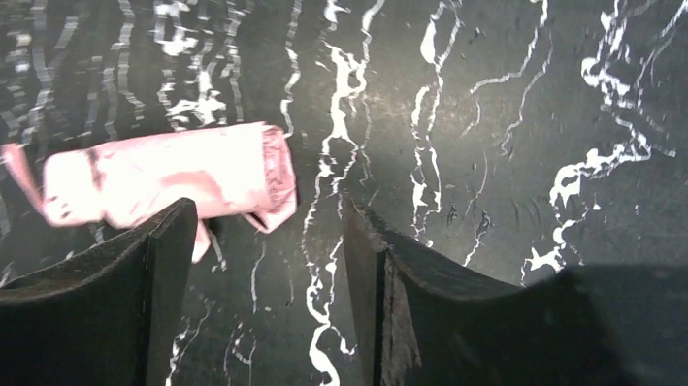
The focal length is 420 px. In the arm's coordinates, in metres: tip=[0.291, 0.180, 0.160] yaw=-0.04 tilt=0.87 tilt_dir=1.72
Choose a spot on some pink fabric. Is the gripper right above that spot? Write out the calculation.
Pink fabric: at (223, 167)
Spot straight below the gripper: (323, 177)
Offset right in the picture ≈ -0.052 m
Offset up in the picture ≈ 0.010 m
Picture right, in the arm's axes = (cos(yaw), sin(yaw)) = (cos(-0.04), sin(-0.04)) = (0.999, -0.040)
Picture up, in the arm's axes = (-sin(yaw), cos(yaw)) = (0.040, 0.999)
Move = offset right * picture right + offset up * picture up = -0.052 * (0.999, -0.040) + 0.010 * (0.040, 0.999) = (-0.052, 0.012) m
Goal = tip + move = (0.291, 0.180) + (-0.052, 0.012) = (0.239, 0.192) m
Length of the move = sqrt((-0.052)^2 + 0.012^2) = 0.053 m
Lined up (within 0.02 m)? 0.053 >= 0.02, so no
